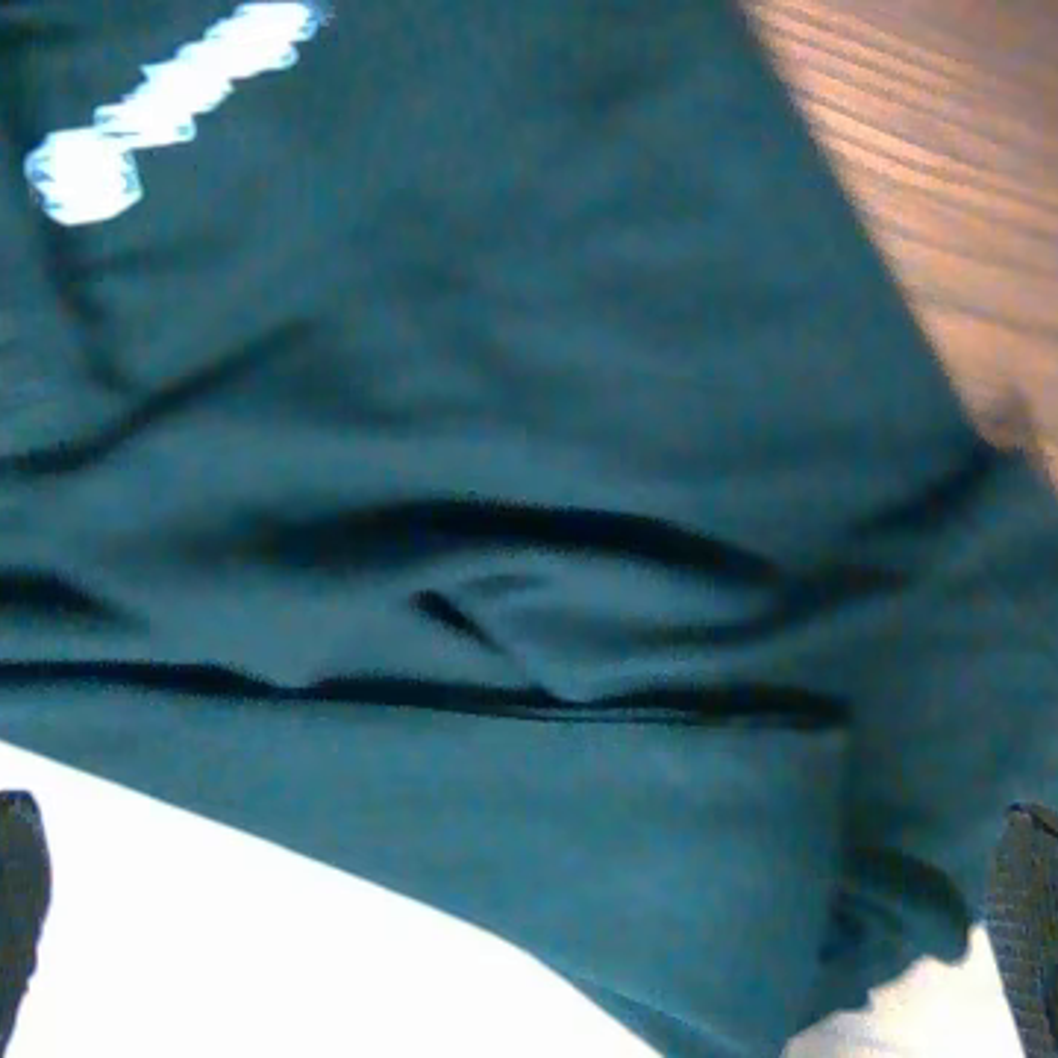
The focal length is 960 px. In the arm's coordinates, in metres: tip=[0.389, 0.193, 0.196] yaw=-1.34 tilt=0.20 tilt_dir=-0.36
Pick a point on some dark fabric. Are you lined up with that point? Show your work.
Dark fabric: pixel (404, 495)
Where the gripper would land: (448, 463)
Gap right in the picture ≈ -0.013 m
Gap up in the picture ≈ -0.009 m
Picture right, in the arm's axes = (cos(yaw), sin(yaw)) = (cos(-1.34), sin(-1.34)) = (0.229, -0.973)
Picture up, in the arm's axes = (-sin(yaw), cos(yaw)) = (0.973, 0.229)
Move = gap right × picture right + gap up × picture up = -0.013 × (0.229, -0.973) + (-0.009) × (0.973, 0.229) = (-0.012, 0.011) m
Goal = tip + move = (0.389, 0.193) + (-0.012, 0.011) = (0.377, 0.204) m
Length of the move = √((-0.012)² + 0.011²) = 0.016 m
Lined up (within 0.02 m)? 0.016 < 0.02, so yes
